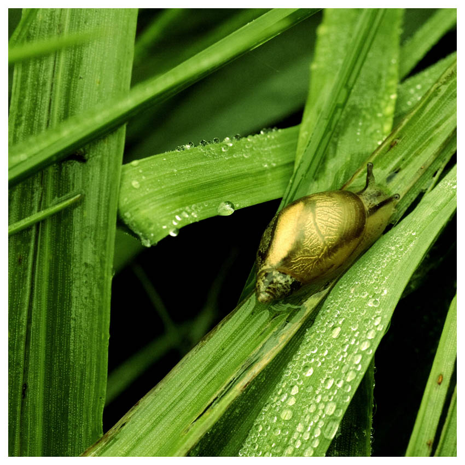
What size is the golden snail shell at x=319, y=237 along its longest edge?
It comes to about 1.7 centimeters.
What's the camera's distance to the green grass blade at x=64, y=242?
Roughly 5.4 centimeters from the viewpoint.
the golden snail shell at x=319, y=237 how wide
I'd say 0.8 centimeters.
What's the grasp width for the green grass blade at x=64, y=242?
Best guess: 1.0 centimeters.
Where along the depth axis is the slender leaf blade at x=435, y=389, counting from the camera?
Maybe 5.0 centimeters.
